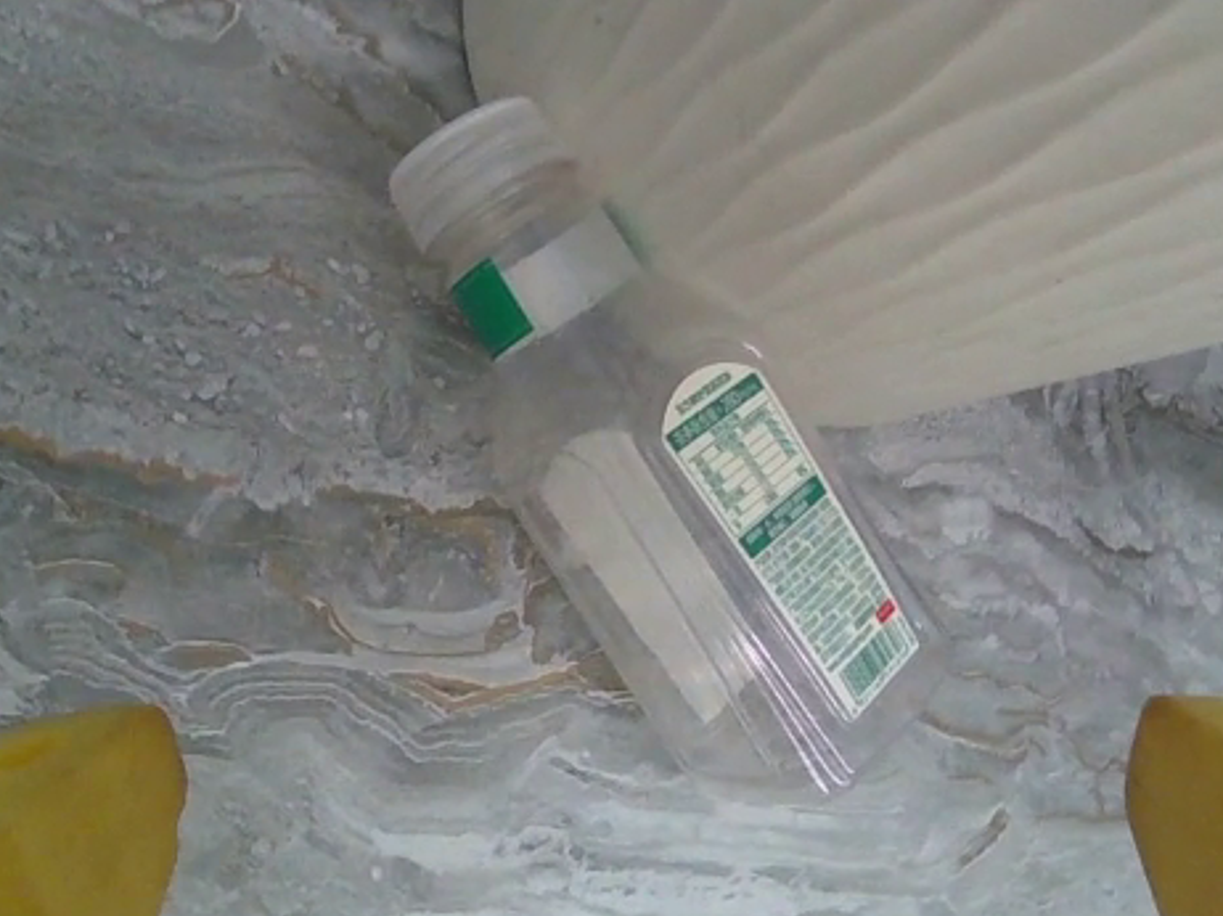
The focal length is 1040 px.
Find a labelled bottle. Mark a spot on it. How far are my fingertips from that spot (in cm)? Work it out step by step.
Where the fingertips would meet: at (649, 760), depth ≈ 9.3 cm
Labelled bottle: at (694, 520), depth ≈ 21.1 cm
Ahead = object depth − fingertip depth = 21.1 − 9.3 = 11.8 cm
Right of the fingertips ≈ 1.1 cm
Down from the fingertips ≈ -0.4 cm
Distance = √(ahead² + right² + down²) = √(11.8² + 1.1² + (-0.4)²) = 11.9 cm
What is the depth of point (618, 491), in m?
0.212
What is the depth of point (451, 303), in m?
0.257
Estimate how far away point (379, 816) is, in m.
0.216
